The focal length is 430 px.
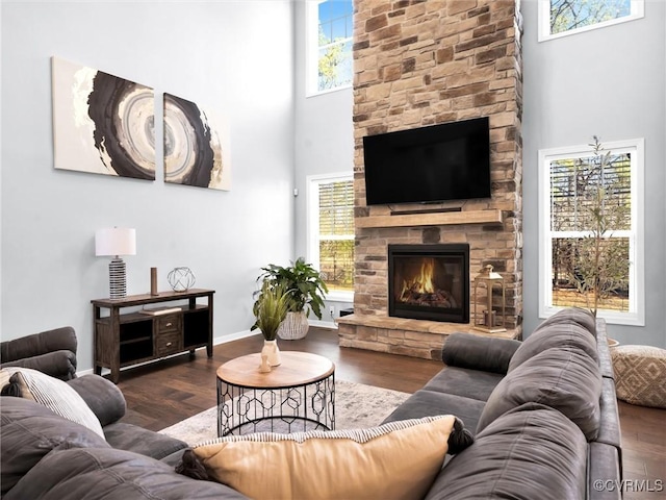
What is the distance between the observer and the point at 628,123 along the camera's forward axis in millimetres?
4238

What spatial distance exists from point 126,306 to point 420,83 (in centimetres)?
385

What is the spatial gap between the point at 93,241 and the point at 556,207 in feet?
15.5

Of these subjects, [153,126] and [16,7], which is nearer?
[16,7]

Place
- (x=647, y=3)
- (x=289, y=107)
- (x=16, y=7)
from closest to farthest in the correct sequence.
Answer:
(x=16, y=7), (x=647, y=3), (x=289, y=107)

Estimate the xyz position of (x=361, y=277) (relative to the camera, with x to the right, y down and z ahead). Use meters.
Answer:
(0.35, 0.34, 5.28)

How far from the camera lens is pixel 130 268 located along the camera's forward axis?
4273 mm

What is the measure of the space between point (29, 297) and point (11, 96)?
5.32 ft

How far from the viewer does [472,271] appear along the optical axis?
15.0 ft

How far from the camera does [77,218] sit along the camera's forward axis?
386cm

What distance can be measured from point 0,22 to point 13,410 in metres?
3.67

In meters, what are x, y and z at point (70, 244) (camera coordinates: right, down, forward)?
(-2.33, -0.05, 3.81)

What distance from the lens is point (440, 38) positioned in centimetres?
473

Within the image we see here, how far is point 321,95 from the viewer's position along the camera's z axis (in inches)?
245

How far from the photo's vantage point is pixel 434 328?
443cm

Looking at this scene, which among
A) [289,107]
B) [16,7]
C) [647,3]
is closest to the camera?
[16,7]

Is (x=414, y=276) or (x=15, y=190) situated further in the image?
(x=414, y=276)

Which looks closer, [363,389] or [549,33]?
[363,389]

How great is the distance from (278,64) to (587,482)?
630 centimetres

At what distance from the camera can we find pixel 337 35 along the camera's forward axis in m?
6.28

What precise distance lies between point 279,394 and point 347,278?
287 centimetres

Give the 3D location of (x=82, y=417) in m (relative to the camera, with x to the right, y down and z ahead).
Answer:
(-0.85, 0.57, 1.45)

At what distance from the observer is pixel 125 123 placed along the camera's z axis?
420 cm
